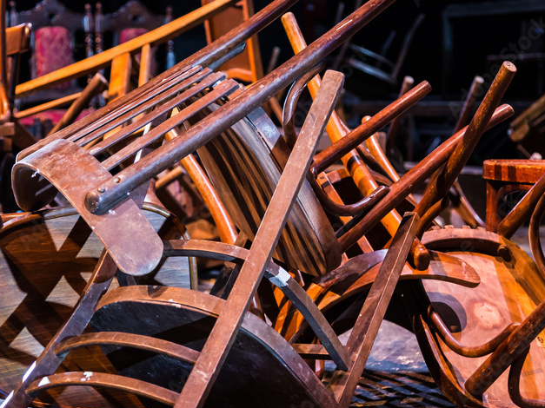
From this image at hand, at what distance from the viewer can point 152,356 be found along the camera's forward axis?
1703mm

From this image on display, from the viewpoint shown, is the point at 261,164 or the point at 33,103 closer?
the point at 261,164

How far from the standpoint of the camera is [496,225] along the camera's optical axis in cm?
219

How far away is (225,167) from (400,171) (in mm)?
3009

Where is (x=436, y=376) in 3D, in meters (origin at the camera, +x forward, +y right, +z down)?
(1.89, 0.38, 0.40)

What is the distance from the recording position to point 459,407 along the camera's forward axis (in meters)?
1.89

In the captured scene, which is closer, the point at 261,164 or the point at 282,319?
the point at 261,164

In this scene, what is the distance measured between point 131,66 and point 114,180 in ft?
6.17

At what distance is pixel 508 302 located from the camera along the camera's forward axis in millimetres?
2032

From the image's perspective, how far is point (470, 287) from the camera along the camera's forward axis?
1976mm

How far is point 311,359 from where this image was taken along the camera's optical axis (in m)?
1.98

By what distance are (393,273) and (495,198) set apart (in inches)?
20.4

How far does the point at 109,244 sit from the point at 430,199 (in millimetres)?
869

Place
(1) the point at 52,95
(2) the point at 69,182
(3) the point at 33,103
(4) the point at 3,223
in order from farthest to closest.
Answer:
(3) the point at 33,103
(1) the point at 52,95
(4) the point at 3,223
(2) the point at 69,182

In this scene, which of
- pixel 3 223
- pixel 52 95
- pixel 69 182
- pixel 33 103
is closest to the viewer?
pixel 69 182

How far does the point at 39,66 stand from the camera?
519cm

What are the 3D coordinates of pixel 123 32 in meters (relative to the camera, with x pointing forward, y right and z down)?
(5.13, -0.92, -1.06)

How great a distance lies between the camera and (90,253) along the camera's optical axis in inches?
74.8

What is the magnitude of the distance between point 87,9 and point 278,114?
7.49 feet

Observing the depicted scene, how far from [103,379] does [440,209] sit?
0.92m

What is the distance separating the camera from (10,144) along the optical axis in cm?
312

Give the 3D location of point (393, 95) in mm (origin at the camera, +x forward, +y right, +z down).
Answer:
(7836, 1135, -1015)
